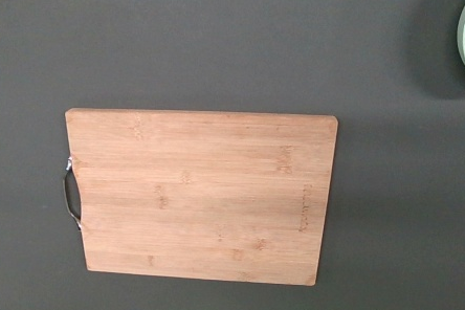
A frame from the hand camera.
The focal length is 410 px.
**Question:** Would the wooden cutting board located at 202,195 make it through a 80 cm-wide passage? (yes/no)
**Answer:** yes

